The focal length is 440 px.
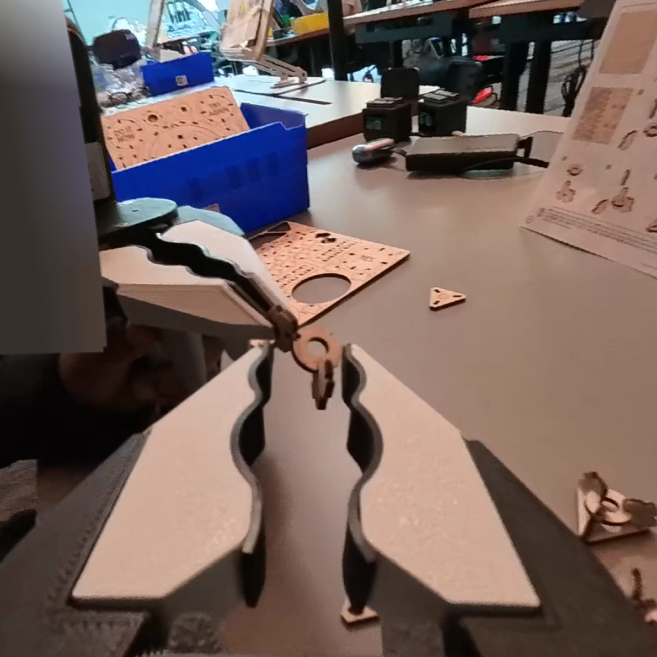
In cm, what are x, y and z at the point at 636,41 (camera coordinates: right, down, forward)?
(22.5, -20.5, 37.1)

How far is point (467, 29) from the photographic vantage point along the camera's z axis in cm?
237.5

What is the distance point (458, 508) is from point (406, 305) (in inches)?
11.64

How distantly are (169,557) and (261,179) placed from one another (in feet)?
1.654

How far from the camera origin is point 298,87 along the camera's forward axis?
126.2 centimetres

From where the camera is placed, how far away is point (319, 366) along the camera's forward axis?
0.143 m

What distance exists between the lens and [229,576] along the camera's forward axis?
64mm

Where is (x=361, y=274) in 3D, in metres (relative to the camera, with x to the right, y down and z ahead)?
(0.028, -0.044, 0.410)

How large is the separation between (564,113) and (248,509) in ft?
7.249

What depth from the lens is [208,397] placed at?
0.103 m

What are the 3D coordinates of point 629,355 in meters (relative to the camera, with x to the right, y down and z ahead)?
(0.182, 0.019, 0.279)

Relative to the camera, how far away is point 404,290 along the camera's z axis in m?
0.384

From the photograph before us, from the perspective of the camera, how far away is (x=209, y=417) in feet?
0.316

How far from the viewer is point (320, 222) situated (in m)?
0.539

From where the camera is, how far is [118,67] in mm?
2303

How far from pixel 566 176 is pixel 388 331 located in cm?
22.1
